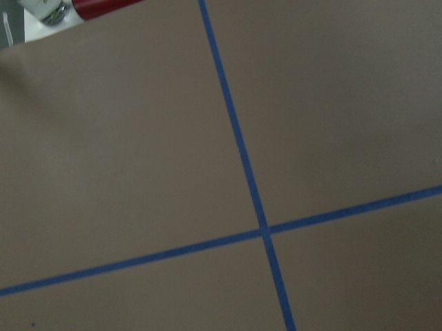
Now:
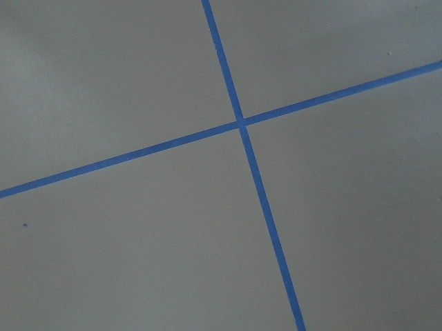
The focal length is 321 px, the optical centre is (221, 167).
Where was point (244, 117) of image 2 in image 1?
[268, 225]
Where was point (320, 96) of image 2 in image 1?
[354, 207]
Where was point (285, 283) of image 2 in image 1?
out of view
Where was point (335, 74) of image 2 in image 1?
[371, 183]
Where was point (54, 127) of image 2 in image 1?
[75, 222]
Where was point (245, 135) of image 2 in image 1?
[269, 244]
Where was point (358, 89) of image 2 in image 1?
[398, 200]
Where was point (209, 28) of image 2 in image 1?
[235, 129]
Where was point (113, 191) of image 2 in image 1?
[124, 297]
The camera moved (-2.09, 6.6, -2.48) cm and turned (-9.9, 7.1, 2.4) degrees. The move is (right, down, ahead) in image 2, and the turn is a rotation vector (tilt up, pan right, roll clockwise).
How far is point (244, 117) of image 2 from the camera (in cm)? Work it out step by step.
Same point in image 1: (268, 225)
Lens distortion: small
With the camera's turn undone = (268, 225) rotated by (9.9, -7.1, -2.4) degrees = (229, 167)
Parallax in y = 167 − 117 = 50 px
Pixels from centre = 167 − 167 = 0 px
Depth = (focal length × move down − pixels from centre × move ahead) / parallax = (321 × 6.6 − 0 × (-2.48)) / 50 = (2118.6 − 0) / 50 = 2118.6 / 50 = 42.4 cm
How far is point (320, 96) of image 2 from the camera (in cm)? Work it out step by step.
Same point in image 1: (354, 207)
Lens distortion: small
With the camera's turn undone = (354, 207) rotated by (9.9, -7.1, -2.4) degrees = (309, 146)
Parallax in y = 146 − 96 = 50 px
Pixels from centre = 146 − 167 = -21 px
Depth = (focal length × move down − pixels from centre × move ahead) / parallax = (321 × 6.6 − (-21) × (-2.48)) / 50 = (2118.6 − 52.08) / 50 = 2066.52 / 50 = 41.3 cm
